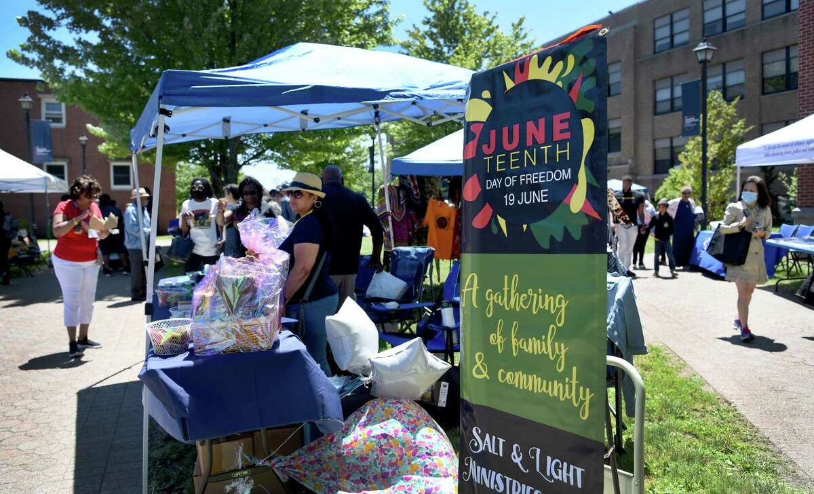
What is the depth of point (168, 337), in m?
3.258
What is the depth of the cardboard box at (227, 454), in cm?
350.0
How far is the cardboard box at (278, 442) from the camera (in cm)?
373.4
